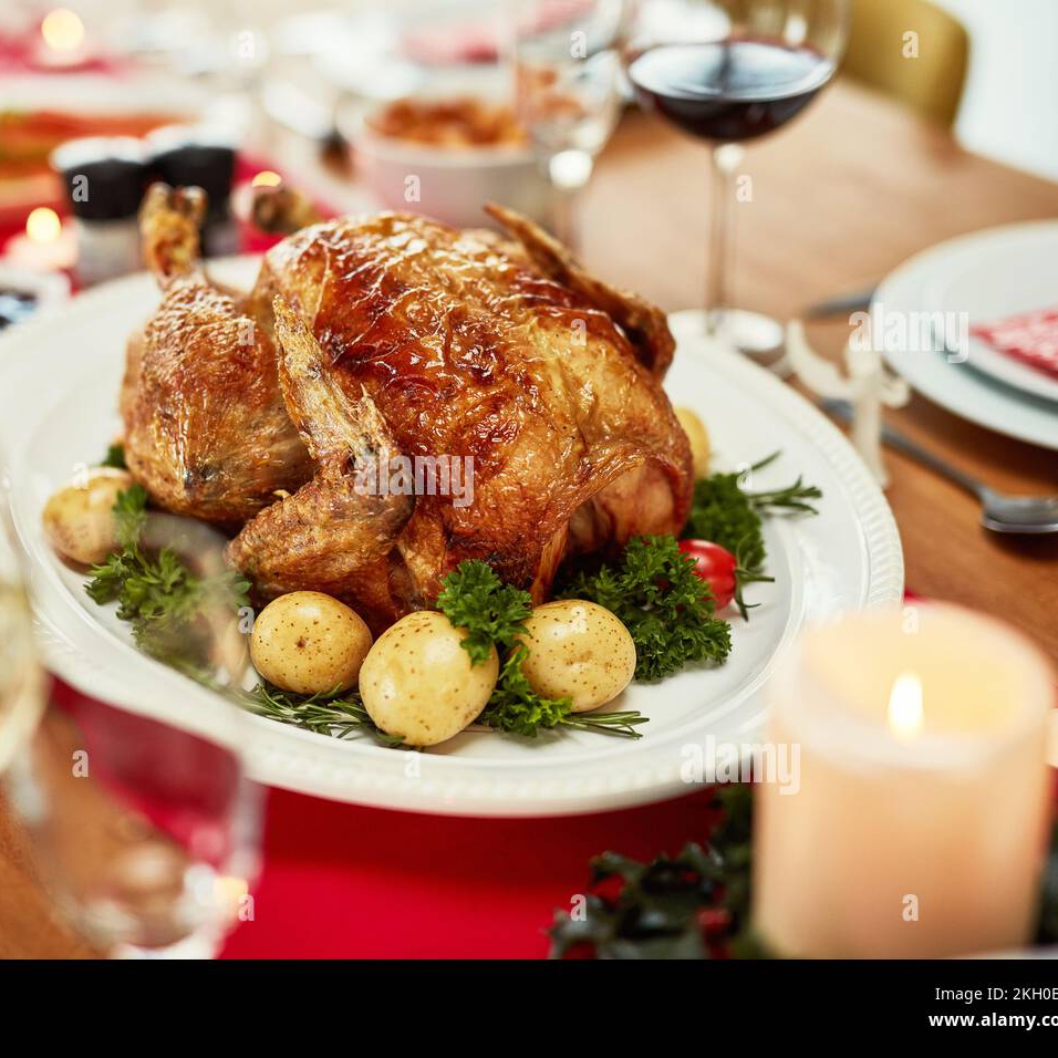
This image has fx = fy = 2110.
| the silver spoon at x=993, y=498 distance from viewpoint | 98 centimeters |
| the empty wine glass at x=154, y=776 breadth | 8 centimeters |
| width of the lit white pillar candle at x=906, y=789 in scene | 9 centimeters |
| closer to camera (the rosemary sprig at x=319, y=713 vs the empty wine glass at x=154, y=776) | the empty wine glass |
